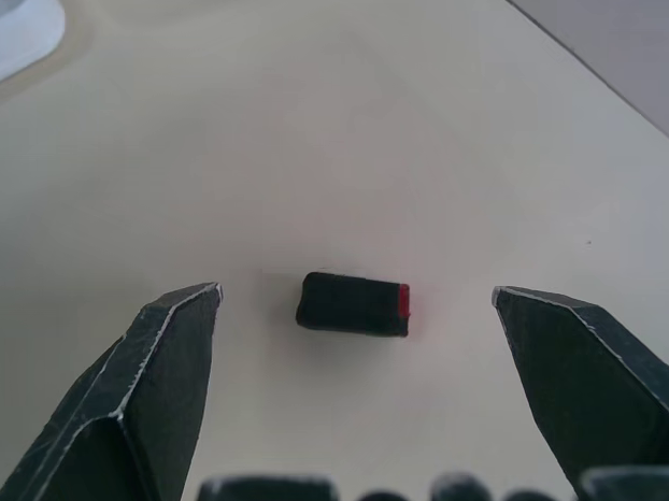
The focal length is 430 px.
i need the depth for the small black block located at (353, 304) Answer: 12.5cm.
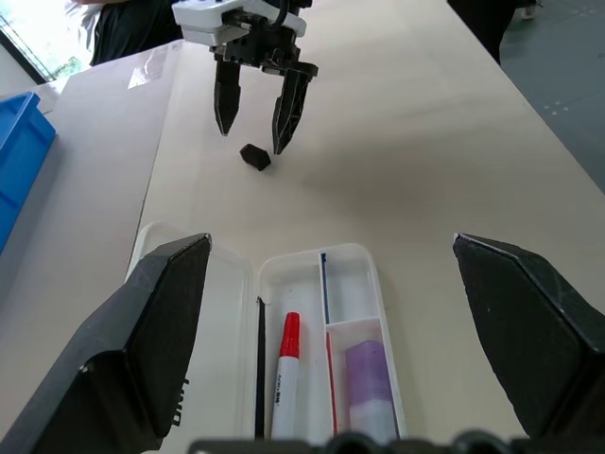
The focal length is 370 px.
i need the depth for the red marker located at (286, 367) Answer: 23.9cm.
